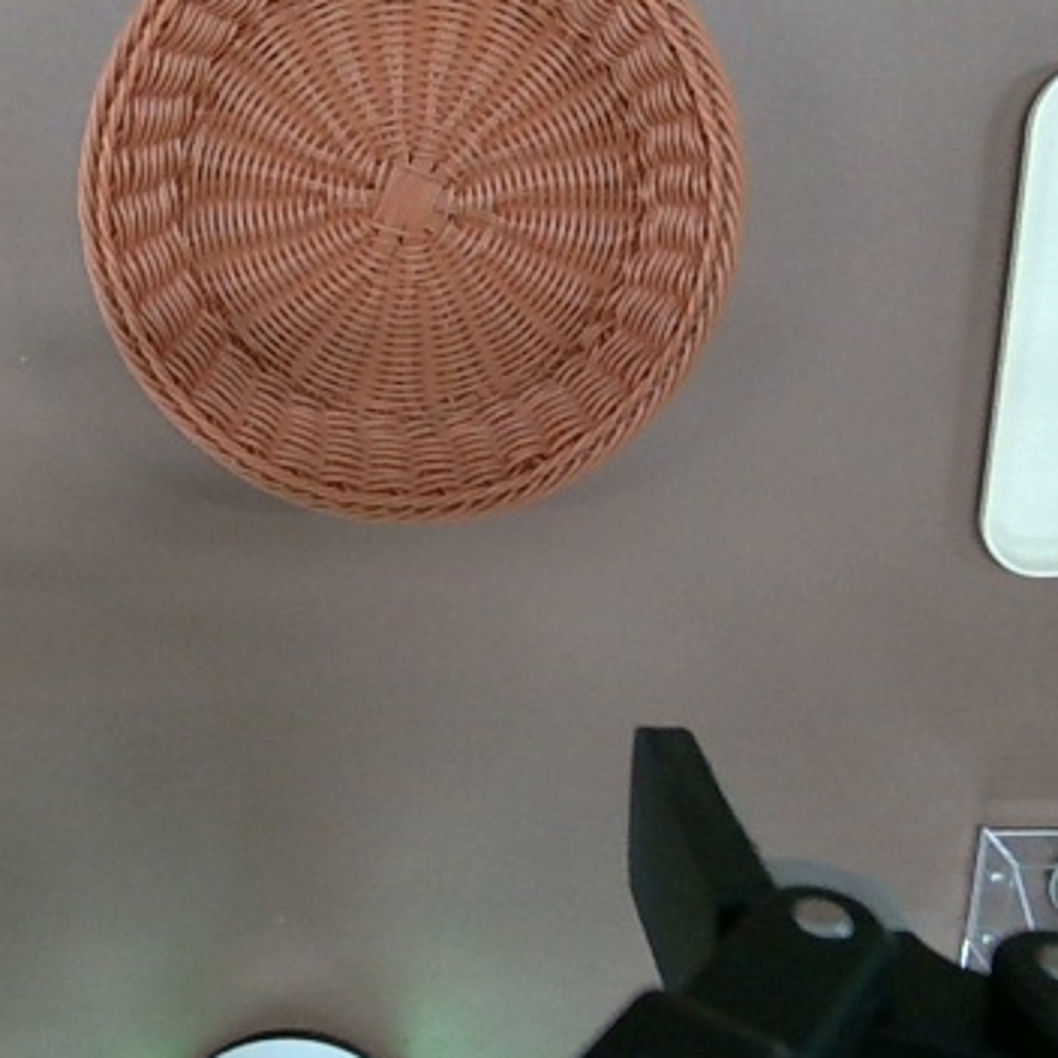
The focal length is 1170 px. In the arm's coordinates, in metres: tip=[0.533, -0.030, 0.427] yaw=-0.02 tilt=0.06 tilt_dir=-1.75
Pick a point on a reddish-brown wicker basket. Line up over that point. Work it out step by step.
Reddish-brown wicker basket: at (413, 160)
Where the gripper would land: (360, 292)
Gap right in the image ≈ 0.026 m
Gap up in the image ≈ 0.064 m
Image right, in the arm's axes = (cos(yaw), sin(yaw)) = (cos(-0.02), sin(-0.02)) = (1.000, -0.020)
Image up, in the arm's axes = (-sin(yaw), cos(yaw)) = (0.020, 1.000)
Move = gap right × image right + gap up × image up = 0.026 × (1.000, -0.020) + 0.064 × (0.020, 1.000) = (0.027, 0.063) m
Target = tip + move = (0.533, -0.030) + (0.027, 0.063) = (0.560, 0.033) m
Distance to move = √(0.027² + 0.063²) = 0.069 m
Lined up before the move (within 0.02 m)? 0.069 ≥ 0.02, so no
